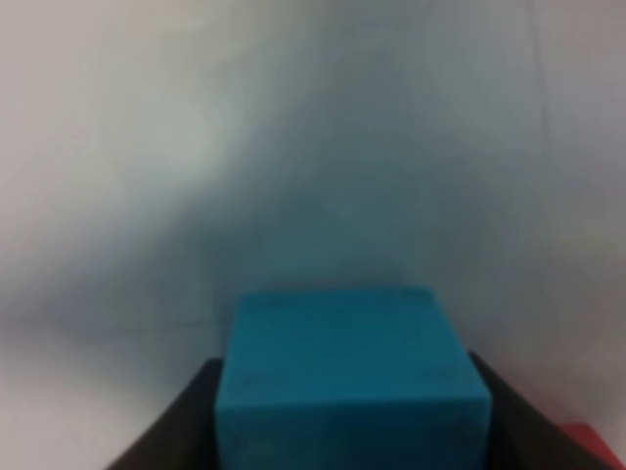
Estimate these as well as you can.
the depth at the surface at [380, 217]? 12.4 cm
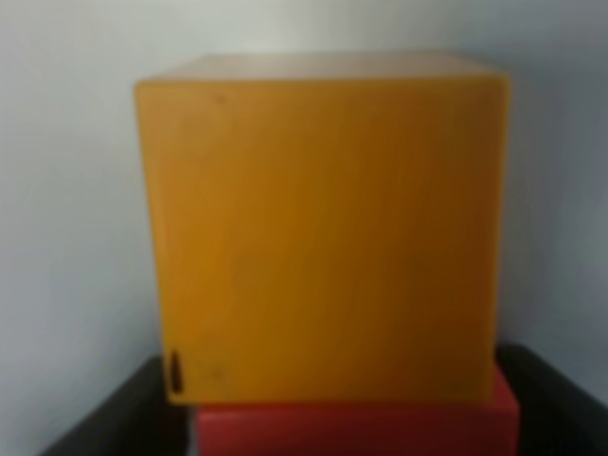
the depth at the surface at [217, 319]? 8.7 cm
